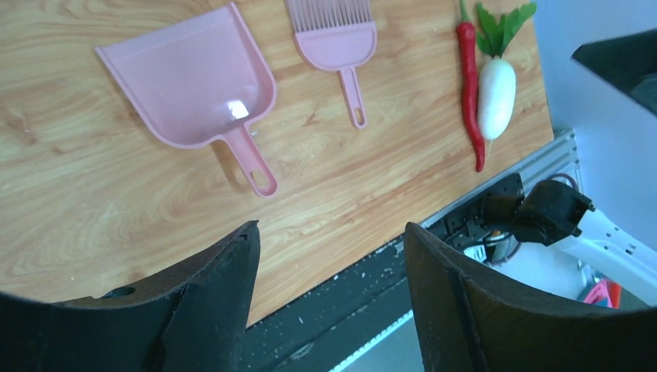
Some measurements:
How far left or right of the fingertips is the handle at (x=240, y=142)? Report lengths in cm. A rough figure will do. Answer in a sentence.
The off-center distance of the handle at (x=240, y=142) from the gripper centerline is 10 cm to the left.
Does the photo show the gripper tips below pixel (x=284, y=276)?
No.
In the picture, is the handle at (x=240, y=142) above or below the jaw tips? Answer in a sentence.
The handle at (x=240, y=142) appears above the jaw tips in the picture.
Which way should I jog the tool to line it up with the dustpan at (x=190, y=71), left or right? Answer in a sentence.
To grasp the dustpan at (x=190, y=71), the jaws have to slide left.
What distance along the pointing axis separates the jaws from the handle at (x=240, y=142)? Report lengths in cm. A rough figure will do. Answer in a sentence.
The gripper's remaining advance to be level with the handle at (x=240, y=142) is 19 cm.
